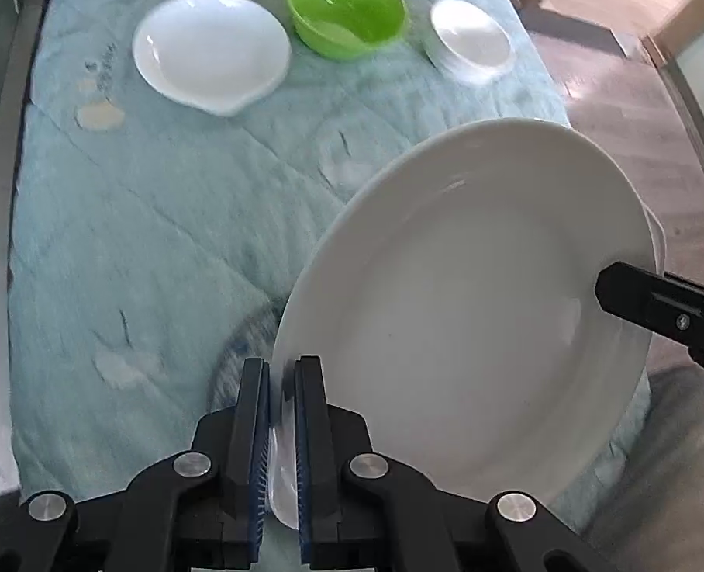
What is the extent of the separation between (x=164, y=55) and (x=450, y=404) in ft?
1.38

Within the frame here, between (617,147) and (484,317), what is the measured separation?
4.931 ft

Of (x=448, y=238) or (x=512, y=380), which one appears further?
(x=512, y=380)

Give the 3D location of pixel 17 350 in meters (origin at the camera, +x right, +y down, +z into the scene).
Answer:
(-0.250, 0.055, 0.297)

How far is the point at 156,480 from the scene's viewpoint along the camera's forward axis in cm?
6.7

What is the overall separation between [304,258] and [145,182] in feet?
0.48

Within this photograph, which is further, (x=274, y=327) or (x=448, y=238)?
(x=274, y=327)

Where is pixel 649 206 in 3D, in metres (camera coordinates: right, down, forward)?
(0.957, -0.224, 1.298)

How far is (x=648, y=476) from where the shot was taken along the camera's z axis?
40.2 centimetres

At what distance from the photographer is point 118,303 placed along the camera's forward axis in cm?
33.2

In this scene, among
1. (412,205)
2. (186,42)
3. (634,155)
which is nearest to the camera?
(412,205)

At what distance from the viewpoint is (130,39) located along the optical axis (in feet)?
1.28

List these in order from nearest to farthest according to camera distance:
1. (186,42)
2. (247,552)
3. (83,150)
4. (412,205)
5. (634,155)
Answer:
(247,552) → (412,205) → (83,150) → (186,42) → (634,155)

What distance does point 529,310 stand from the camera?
0.14m

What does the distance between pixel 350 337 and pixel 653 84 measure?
6.732 feet

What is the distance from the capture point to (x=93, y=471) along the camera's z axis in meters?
0.29

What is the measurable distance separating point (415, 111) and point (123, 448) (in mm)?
408

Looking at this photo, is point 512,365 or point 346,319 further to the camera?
point 512,365

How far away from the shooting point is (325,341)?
0.379 ft

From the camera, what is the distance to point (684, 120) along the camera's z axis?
1.55 metres

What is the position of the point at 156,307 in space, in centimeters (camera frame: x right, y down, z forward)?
(-14.7, 1.8, 34.1)

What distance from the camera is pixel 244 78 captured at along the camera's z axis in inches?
16.36

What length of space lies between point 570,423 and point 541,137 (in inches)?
4.09
